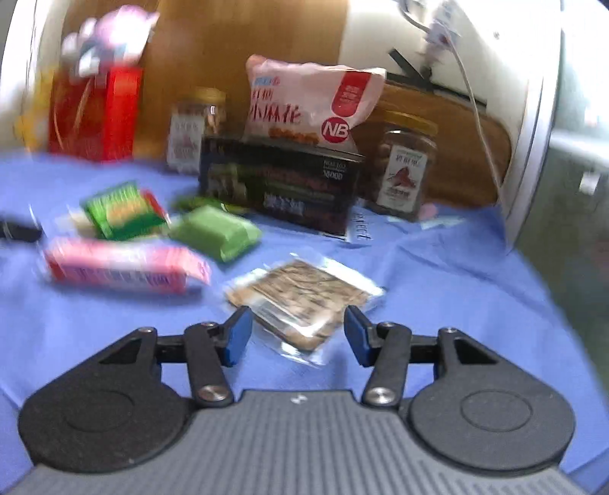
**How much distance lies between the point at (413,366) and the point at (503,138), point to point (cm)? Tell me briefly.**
Measured point to point, the point at (413,366) and the point at (503,138) are 53.3cm apart.

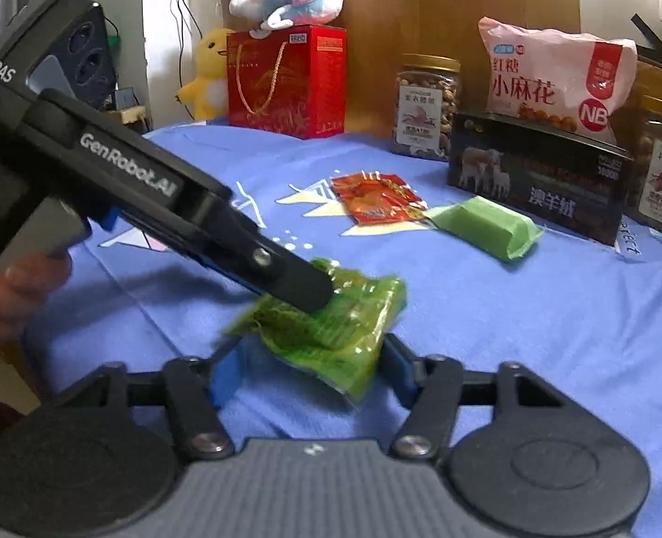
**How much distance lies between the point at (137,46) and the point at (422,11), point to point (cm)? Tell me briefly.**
Measured point to point, the point at (137,46) and the point at (422,11) are 70.0cm apart.

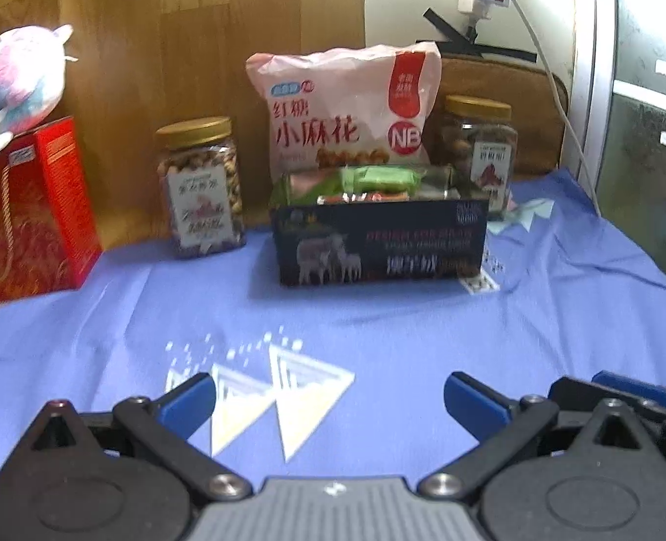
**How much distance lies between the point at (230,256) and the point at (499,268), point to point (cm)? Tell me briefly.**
Measured point to point, the point at (230,256) and the point at (499,268) are 30.1cm apart.

